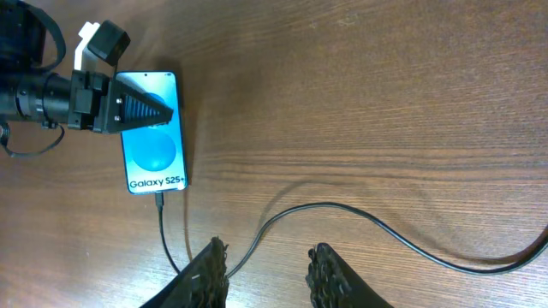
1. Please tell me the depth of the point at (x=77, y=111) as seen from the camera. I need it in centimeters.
29.7
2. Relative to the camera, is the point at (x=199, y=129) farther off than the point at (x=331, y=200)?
Yes.
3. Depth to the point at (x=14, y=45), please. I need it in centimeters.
29.4
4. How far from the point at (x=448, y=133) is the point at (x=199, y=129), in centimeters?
28.9
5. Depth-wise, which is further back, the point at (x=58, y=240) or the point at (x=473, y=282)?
point at (x=58, y=240)
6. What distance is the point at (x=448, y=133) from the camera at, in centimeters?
24.5
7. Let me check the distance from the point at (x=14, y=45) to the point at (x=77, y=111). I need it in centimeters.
9.5
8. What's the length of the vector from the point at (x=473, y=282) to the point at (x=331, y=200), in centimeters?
13.8
